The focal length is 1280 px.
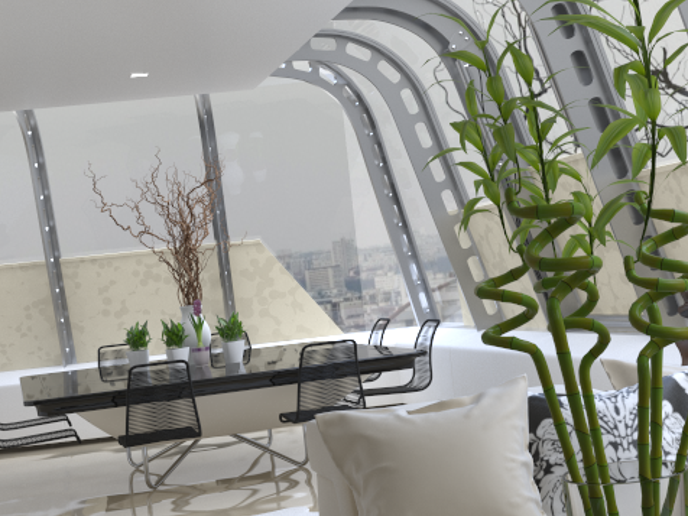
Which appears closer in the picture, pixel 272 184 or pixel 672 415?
pixel 672 415

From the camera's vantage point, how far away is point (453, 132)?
33.5 ft

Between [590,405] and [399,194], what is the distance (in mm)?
10053

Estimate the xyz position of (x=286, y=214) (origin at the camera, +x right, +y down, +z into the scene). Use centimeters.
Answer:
(-53, -41, 1222)

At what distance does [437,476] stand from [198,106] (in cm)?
884

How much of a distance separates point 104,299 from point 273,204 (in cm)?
182

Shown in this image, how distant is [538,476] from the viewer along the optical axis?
348 cm

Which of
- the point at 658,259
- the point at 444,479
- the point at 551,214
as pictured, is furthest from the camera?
the point at 444,479

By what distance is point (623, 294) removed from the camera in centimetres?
830

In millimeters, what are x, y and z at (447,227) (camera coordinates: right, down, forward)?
(851, -250, 10510)

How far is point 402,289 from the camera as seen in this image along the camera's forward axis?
12.5m

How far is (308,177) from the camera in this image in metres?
12.1

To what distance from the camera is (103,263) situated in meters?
12.2

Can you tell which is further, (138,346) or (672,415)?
(138,346)

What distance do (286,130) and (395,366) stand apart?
4.29 meters

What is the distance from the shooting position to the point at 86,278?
12.3m

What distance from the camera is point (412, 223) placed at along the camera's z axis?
1208cm

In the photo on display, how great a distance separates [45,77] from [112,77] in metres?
0.48

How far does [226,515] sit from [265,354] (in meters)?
2.50

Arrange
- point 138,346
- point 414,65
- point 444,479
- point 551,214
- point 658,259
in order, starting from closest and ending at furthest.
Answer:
point 551,214
point 658,259
point 444,479
point 138,346
point 414,65

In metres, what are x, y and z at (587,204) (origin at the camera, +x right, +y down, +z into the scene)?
(0.41, -0.09, 2.13)

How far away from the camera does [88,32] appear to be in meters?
7.87

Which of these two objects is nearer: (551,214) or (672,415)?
(551,214)
